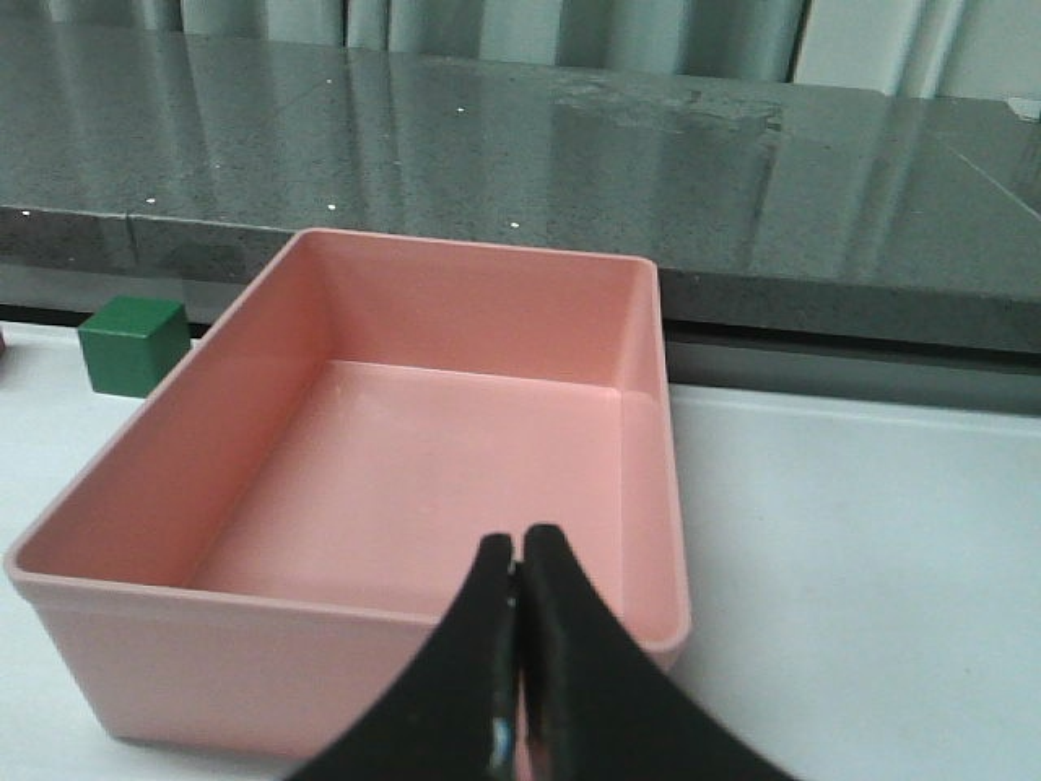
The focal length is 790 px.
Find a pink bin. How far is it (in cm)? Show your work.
Position in the image: (196, 641)
Edges: (36, 521), (674, 457)
Apparent size = sqrt((674 - 36)^2 + (521 - 457)^2) = 641 px
Actual size: about 25.0 cm
Distance from the camera = focal length * actual size / apparent size = 790 * 25.0 / 641 = 30.8 cm
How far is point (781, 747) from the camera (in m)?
0.34
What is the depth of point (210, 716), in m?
0.31
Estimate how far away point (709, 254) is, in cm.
54.4
